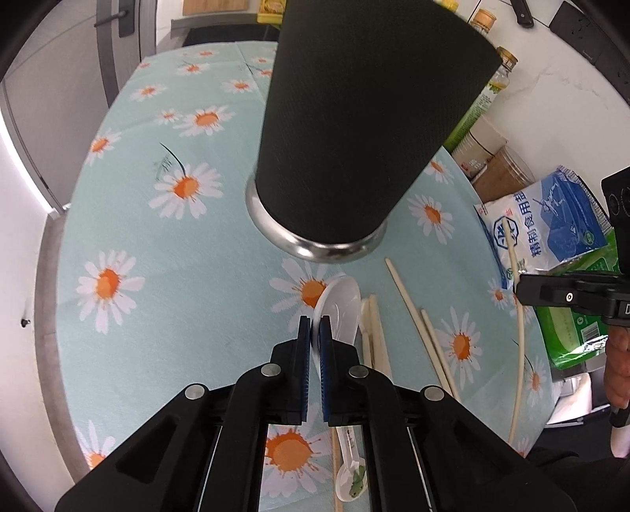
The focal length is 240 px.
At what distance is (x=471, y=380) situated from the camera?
0.156 m

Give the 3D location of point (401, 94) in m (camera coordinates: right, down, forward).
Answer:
(0.031, -0.061, 0.069)

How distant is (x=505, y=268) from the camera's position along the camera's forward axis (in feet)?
0.716

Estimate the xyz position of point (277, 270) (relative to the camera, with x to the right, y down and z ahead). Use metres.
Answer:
(-0.026, 0.005, 0.159)

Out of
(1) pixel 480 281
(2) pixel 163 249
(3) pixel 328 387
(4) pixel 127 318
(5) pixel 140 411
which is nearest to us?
(3) pixel 328 387

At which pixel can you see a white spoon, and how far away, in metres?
(340, 305), 0.129 metres

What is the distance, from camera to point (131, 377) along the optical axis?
10.3 cm

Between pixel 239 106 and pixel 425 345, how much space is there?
0.307m

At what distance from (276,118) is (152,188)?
12.8cm

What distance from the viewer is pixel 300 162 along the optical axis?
114mm

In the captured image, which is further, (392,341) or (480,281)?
(480,281)

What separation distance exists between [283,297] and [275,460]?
10.4 centimetres

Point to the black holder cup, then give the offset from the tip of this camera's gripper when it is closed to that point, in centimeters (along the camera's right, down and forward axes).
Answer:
[354,130], offset (1.6, -8.9, -4.3)

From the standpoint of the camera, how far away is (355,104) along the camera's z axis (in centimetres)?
7.7

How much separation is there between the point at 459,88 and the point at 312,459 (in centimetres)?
19.9

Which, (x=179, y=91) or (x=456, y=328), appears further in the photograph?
(x=179, y=91)

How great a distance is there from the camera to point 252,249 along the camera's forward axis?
161 millimetres

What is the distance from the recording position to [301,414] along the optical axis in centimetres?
6.6

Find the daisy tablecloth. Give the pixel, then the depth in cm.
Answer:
(157,244), 14.3 cm

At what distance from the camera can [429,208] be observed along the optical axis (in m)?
0.228
